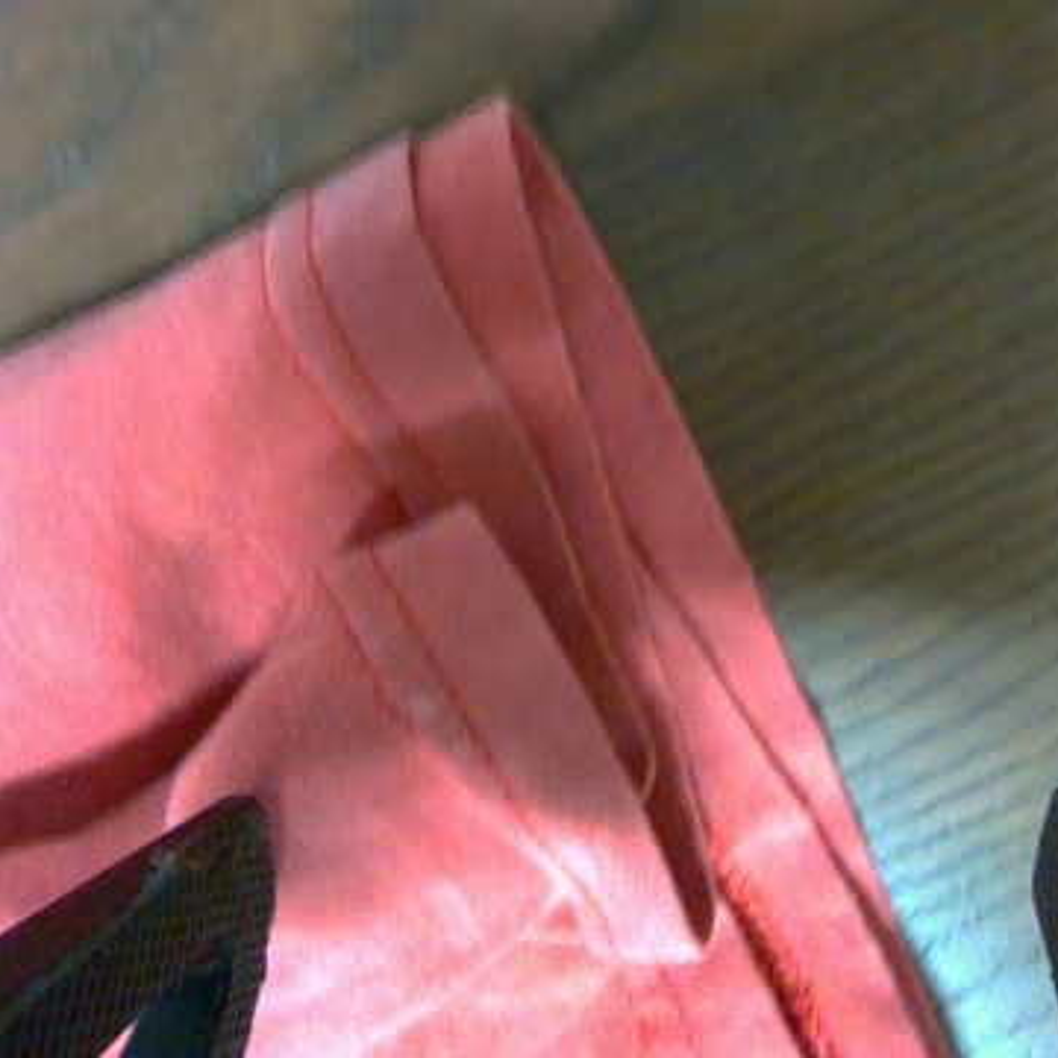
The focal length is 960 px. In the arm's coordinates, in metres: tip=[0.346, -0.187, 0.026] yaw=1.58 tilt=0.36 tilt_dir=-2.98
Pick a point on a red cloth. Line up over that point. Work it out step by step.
Red cloth: pixel (292, 548)
Going straight down, the gripper lands at: (660, 775)
Gap right in the picture ≈ -0.050 m
Gap up in the picture ≈ 0.029 m
Picture right, in the arm's axes = (cos(yaw), sin(yaw)) = (cos(1.58), sin(1.58)) = (-0.009, 1.000)
Picture up, in the arm's axes = (-sin(yaw), cos(yaw)) = (-1.000, -0.009)
Move = gap right · picture right + gap up · picture up = -0.050 · (-0.009, 1.000) + 0.029 · (-1.000, -0.009) = (-0.029, -0.050) m
Target = tip + move = (0.346, -0.187) + (-0.029, -0.050) = (0.317, -0.237) m
Distance to move = √((-0.029)² + (-0.050)²) = 0.058 m
Lined up to begin with (within 0.02 m)? 0.058 ≥ 0.02, so no
